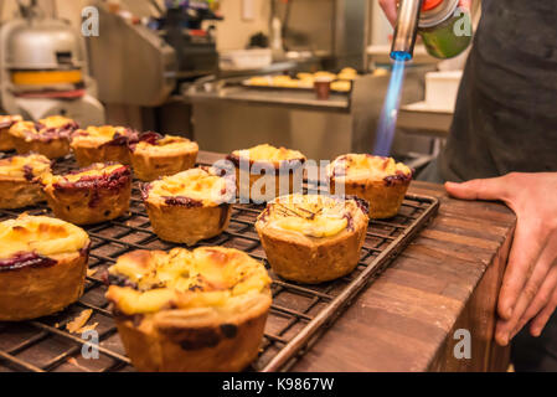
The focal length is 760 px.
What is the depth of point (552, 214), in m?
0.518
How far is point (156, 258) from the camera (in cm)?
39.2
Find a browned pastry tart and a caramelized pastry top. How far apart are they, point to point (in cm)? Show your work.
Browned pastry tart: pixel (190, 308), depth ≈ 35.0 cm
Caramelized pastry top: pixel (185, 279), depth ≈ 37.6 cm
Gap in the image plane ≈ 1.2 cm
Depth gap = 37.6 − 35.0 = 2.6 cm
Total distance = √(gap in the image plane² + depth gap²) = √(1.2² + 2.6²) = 2.9 cm
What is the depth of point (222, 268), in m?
0.388
